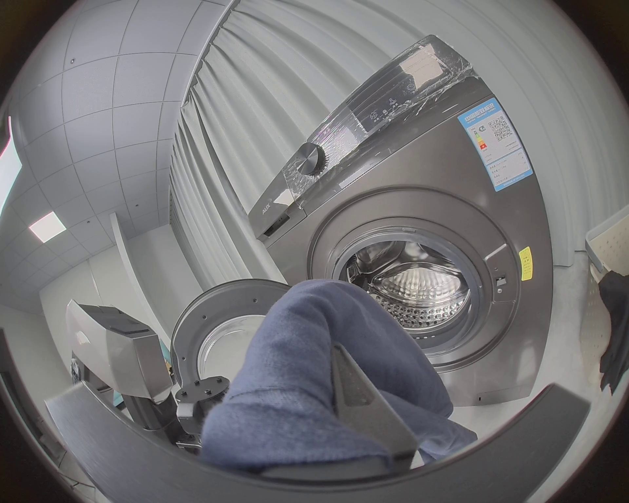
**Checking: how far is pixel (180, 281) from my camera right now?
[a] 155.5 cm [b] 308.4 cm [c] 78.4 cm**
b

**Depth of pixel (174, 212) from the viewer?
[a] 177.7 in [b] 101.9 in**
b

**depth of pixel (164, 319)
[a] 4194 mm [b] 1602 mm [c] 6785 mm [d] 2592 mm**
d

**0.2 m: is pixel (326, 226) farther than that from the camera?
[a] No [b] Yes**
b

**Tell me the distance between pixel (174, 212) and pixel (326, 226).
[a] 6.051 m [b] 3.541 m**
b

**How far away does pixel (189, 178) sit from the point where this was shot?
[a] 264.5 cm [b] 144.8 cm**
b

